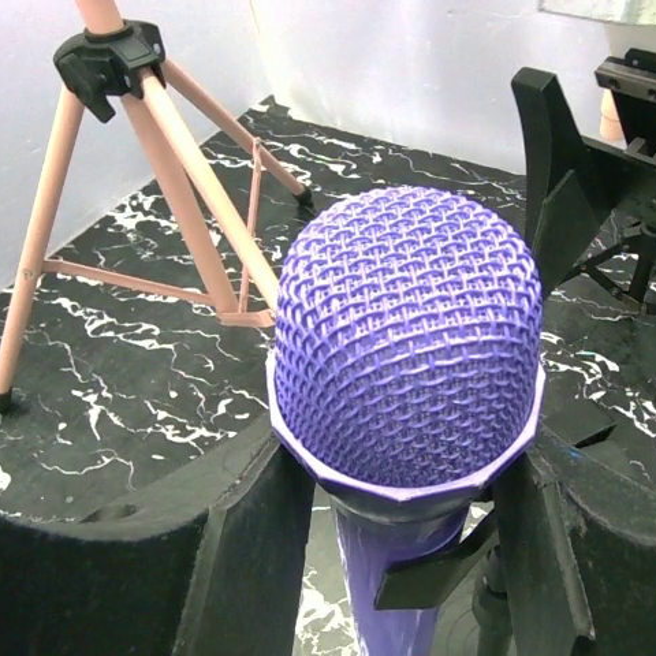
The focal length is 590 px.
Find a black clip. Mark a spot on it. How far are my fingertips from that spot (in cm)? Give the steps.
Where the fingertips would meet: pixel (403, 404), depth ≈ 14.9 cm
Black clip: pixel (99, 62), depth ≈ 31.8 cm
Ahead = object depth - fingertip depth = 31.8 - 14.9 = 16.9 cm
Right of the fingertips ≈ -16.8 cm
Down from the fingertips ≈ -16.5 cm
Straight-line distance = √(ahead² + right² + down²) = √(16.9² + (-16.8)² + (-16.5)²) = 29.0 cm
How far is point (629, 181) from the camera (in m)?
0.288
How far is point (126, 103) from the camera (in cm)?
34.0
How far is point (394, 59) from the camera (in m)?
0.688
